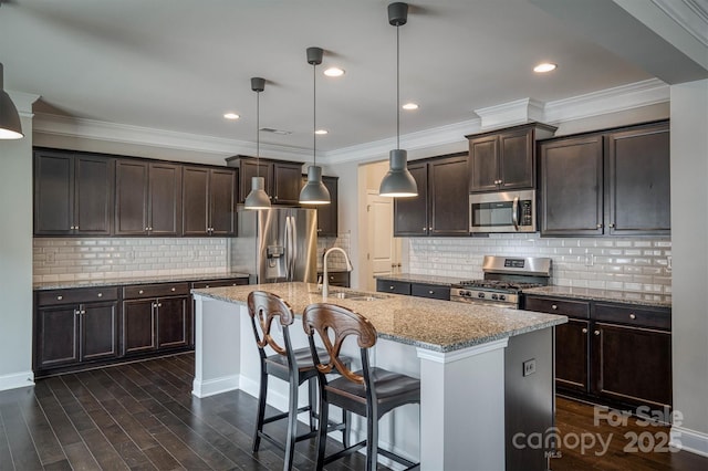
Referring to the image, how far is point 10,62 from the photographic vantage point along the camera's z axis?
3438 millimetres

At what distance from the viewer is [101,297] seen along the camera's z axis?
4.88 m

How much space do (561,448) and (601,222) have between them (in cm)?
194

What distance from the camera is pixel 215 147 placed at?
623 cm

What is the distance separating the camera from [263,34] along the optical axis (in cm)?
296

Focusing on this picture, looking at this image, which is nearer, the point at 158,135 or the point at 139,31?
the point at 139,31

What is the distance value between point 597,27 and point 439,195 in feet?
10.4

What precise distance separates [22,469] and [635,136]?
486cm

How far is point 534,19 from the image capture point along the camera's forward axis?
2.75 m

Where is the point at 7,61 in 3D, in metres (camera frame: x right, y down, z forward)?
(-2.54, -1.27, 3.42)

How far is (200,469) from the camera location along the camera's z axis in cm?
273

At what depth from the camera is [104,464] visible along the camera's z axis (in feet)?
9.14

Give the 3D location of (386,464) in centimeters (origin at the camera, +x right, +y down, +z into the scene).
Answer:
(19, 135, 275)

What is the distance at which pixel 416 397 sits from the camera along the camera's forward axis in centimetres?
231

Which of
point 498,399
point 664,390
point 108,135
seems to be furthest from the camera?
point 108,135

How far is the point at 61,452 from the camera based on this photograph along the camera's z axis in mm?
2949

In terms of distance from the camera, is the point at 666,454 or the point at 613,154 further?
the point at 613,154

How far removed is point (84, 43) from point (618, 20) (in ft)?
10.5

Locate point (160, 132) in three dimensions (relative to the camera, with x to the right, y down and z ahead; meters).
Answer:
(-2.35, -1.26, 5.71)

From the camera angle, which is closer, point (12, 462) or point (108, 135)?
point (12, 462)

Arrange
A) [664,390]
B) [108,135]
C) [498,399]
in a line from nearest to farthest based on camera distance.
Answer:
[498,399] < [664,390] < [108,135]

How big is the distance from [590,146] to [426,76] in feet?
5.20

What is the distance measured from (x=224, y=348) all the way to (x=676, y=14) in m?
3.92
